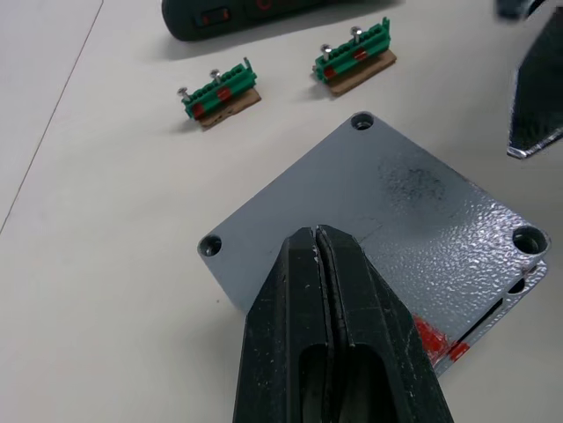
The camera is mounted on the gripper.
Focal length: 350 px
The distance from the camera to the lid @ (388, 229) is 10.2 cm.
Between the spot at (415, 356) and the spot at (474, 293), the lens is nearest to the spot at (415, 356).
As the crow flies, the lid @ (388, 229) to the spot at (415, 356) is 4.9 cm.
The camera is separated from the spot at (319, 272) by 7.4 cm.
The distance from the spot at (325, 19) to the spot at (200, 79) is 9.4 cm.
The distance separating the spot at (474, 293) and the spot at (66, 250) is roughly 19.8 cm.
